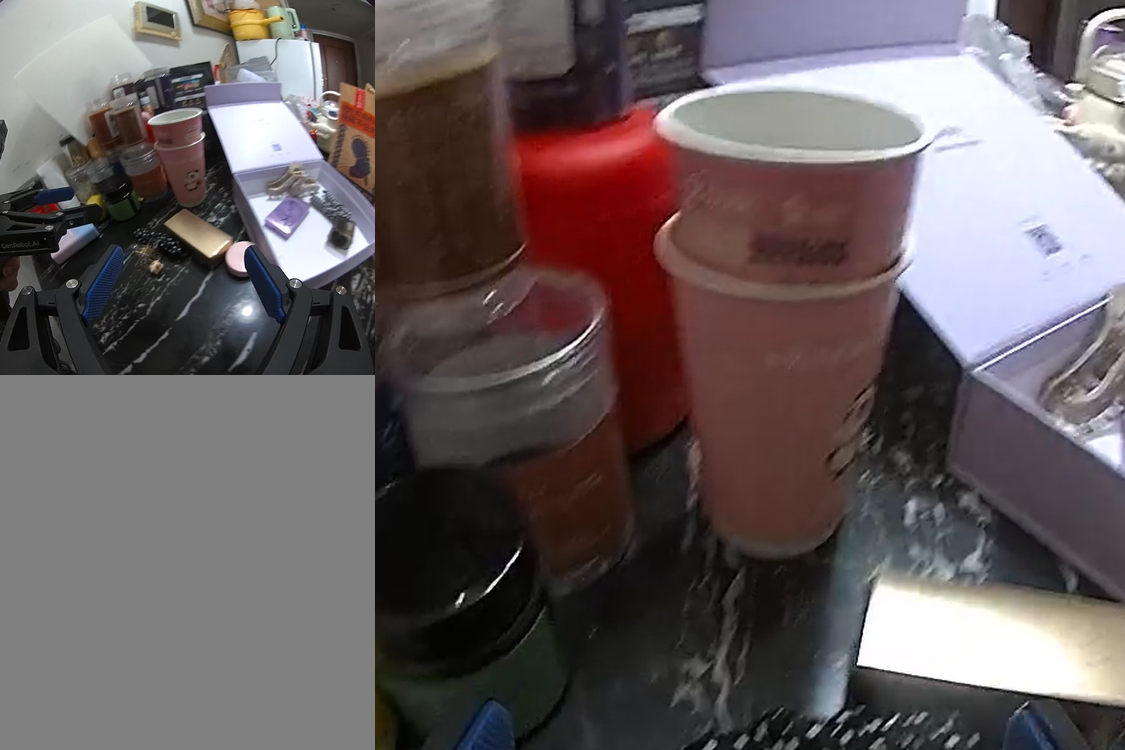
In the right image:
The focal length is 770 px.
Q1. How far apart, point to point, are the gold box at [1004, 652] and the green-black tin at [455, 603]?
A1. Roughly 17 cm

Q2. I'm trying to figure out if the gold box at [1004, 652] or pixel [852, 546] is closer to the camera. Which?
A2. The gold box at [1004, 652]

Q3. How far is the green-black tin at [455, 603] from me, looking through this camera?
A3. Roughly 20 cm

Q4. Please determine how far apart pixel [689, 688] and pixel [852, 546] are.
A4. Roughly 10 cm

